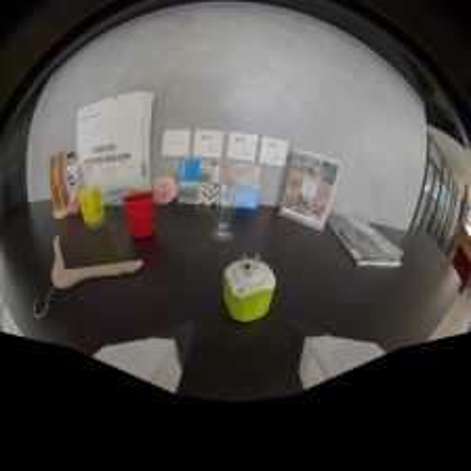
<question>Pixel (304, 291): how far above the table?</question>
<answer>Roughly 0.0 cm</answer>
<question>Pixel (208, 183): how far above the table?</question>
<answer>Roughly 6.9 cm</answer>
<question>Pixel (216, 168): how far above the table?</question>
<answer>Roughly 11.3 cm</answer>
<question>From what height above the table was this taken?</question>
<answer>Roughly 22.3 cm</answer>
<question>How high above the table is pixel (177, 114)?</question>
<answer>Roughly 27.9 cm</answer>
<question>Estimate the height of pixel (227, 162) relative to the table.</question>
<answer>Roughly 13.3 cm</answer>
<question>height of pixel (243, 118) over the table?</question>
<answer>Roughly 27.9 cm</answer>
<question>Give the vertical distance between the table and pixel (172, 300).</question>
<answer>Roughly 0.0 cm</answer>
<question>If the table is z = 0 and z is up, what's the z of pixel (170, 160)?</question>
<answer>Roughly 12.8 cm</answer>
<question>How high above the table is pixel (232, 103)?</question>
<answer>Roughly 32.4 cm</answer>
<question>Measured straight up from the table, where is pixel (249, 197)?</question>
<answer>Roughly 3.7 cm</answer>
